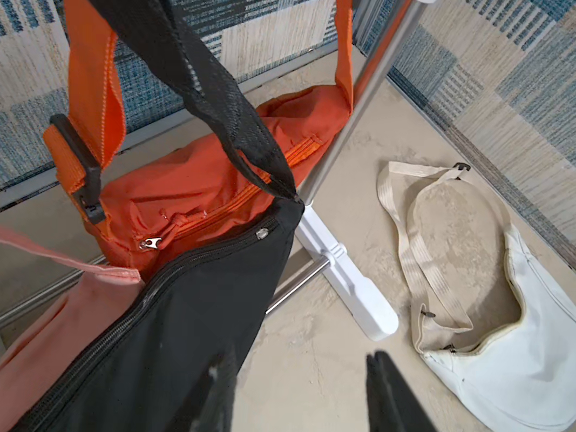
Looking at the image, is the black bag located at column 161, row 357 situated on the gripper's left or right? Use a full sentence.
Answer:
To center on the black bag located at column 161, row 357, the arm must translate left.
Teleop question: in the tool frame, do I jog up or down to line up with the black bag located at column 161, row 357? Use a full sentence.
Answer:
In gripper coordinates, the vertical direction toward the black bag located at column 161, row 357 is down.
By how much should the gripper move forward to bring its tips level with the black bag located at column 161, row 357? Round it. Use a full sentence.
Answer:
The approach-axis offset between the TCP and the black bag located at column 161, row 357 is 12cm.
